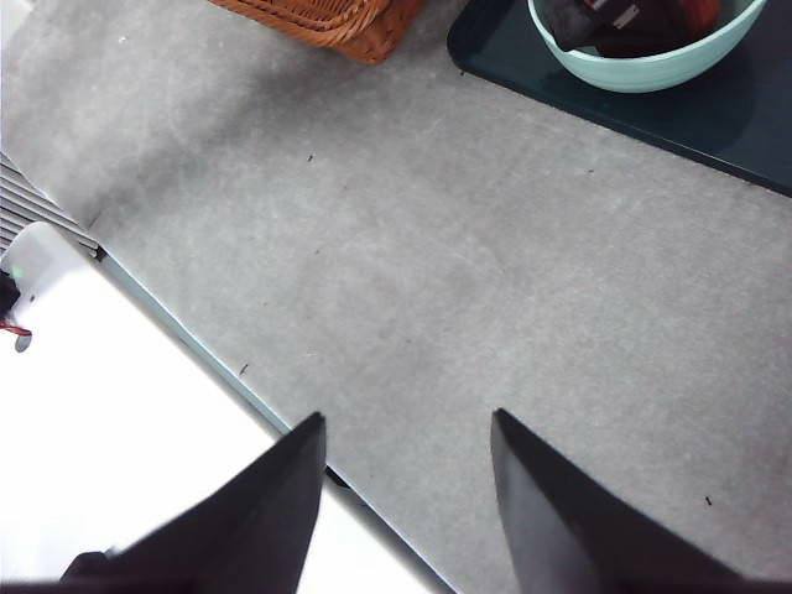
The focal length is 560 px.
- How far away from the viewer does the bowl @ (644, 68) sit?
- Roughly 272mm.
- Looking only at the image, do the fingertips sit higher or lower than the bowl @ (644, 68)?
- In the image, the fingertips appear lower than the bowl @ (644, 68).
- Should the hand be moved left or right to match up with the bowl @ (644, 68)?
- Easy: right.
